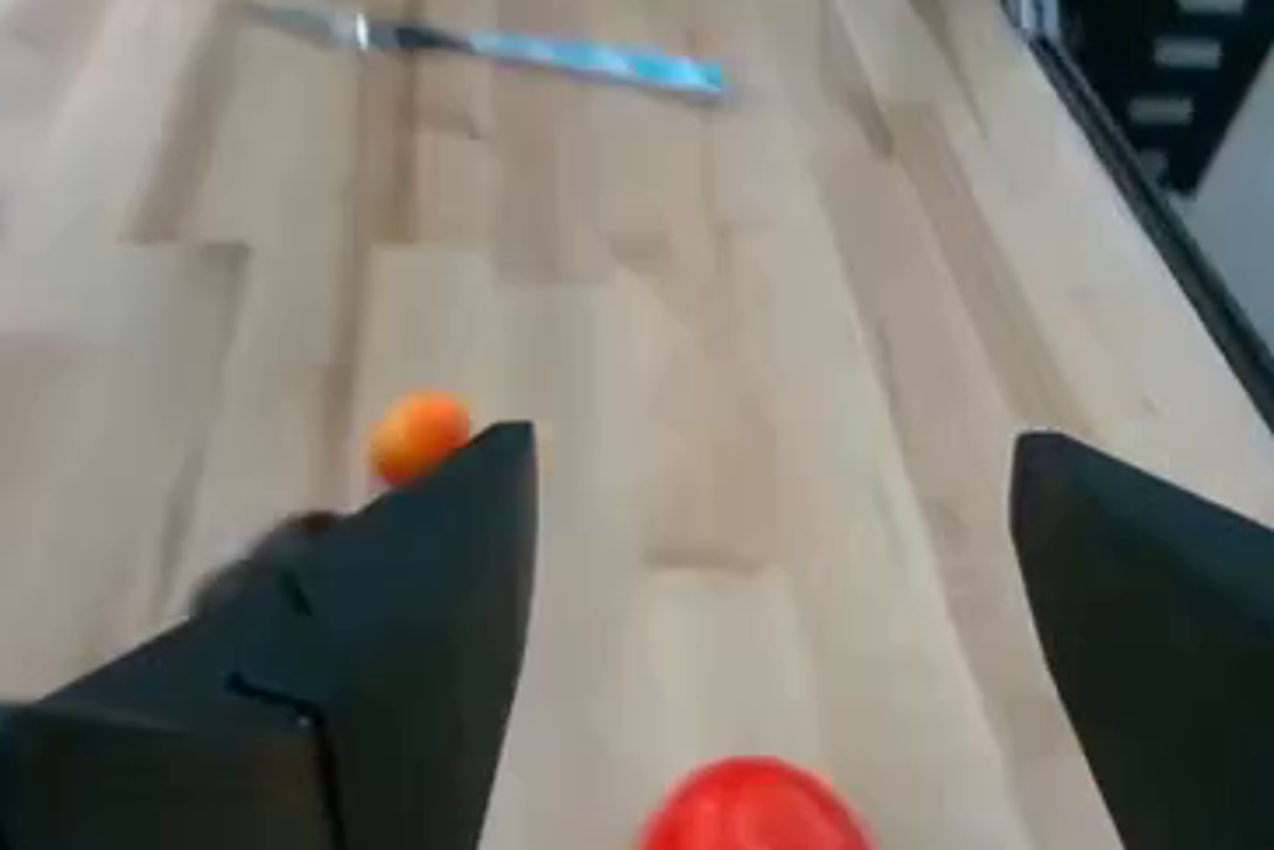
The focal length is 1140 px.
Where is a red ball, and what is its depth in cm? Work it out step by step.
Location: (754, 830)
Edge pixels: (645, 825), (859, 825)
Apparent span = 859 - 645 = 214 px
Real span ≈ 4.6 cm
Distance from the camera = focal length × real span / apparent span = 1140 × 4.6 / 214 = 24.5 cm
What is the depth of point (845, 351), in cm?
40.3
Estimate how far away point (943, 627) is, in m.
0.33
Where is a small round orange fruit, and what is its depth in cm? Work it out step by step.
Location: (411, 421)
Edge pixels: (378, 475), (457, 396)
Apparent span = √((457 - 378)² + (475 - 396)²) = 112 px
Real span ≈ 3.2 cm
Distance from the camera = focal length × real span / apparent span = 1140 × 3.2 / 112 = 32.6 cm
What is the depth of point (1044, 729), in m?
0.31
